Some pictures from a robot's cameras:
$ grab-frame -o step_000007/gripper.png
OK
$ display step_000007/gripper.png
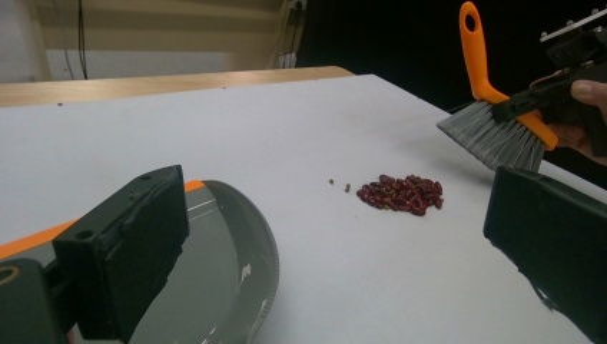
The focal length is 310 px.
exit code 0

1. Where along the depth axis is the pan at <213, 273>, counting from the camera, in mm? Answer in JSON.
{"result_mm": 205}
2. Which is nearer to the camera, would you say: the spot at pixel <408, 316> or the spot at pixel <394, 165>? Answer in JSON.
{"result": "spot at pixel <408, 316>"}
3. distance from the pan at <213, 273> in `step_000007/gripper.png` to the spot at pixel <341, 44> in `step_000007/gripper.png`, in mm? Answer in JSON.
{"result_mm": 1260}
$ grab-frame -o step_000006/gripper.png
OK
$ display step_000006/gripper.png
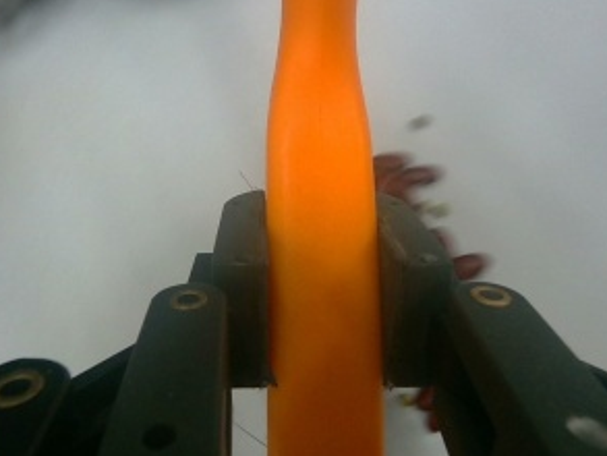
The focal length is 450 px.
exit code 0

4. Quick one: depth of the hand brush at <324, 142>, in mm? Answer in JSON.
{"result_mm": 80}
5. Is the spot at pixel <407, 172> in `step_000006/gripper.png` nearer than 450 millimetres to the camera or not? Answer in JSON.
{"result": true}
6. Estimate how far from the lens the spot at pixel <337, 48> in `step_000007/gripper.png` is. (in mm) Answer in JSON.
{"result_mm": 1320}
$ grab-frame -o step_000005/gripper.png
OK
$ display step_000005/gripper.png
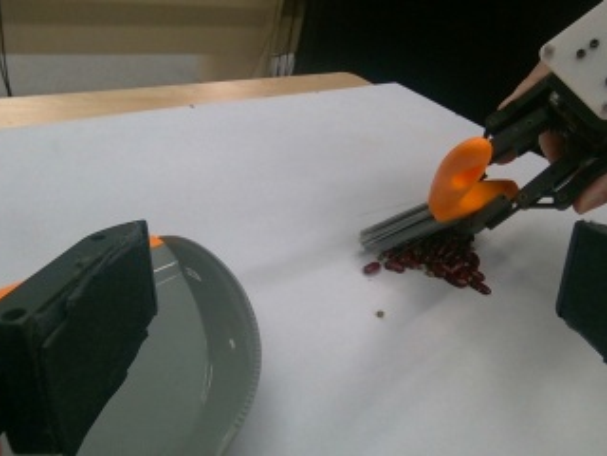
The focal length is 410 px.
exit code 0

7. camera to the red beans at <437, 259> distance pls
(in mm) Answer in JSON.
{"result_mm": 316}
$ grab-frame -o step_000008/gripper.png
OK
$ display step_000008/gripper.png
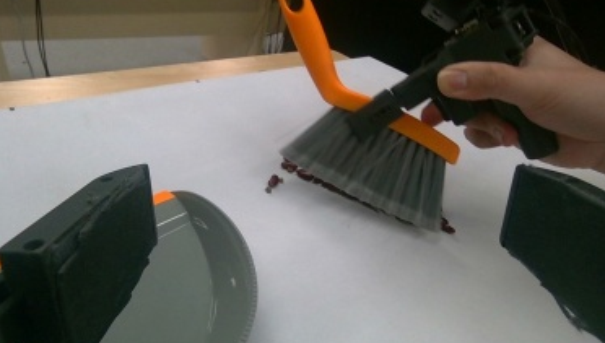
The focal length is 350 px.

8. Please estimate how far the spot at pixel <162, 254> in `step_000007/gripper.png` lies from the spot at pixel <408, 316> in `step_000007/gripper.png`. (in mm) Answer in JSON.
{"result_mm": 195}
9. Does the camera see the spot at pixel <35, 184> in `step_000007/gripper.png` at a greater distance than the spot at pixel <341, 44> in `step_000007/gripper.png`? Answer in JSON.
{"result": false}
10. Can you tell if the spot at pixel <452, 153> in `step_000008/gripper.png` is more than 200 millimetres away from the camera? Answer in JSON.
{"result": true}
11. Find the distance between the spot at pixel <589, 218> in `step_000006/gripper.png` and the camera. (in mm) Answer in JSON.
{"result_mm": 171}
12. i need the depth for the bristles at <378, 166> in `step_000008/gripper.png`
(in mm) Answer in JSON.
{"result_mm": 284}
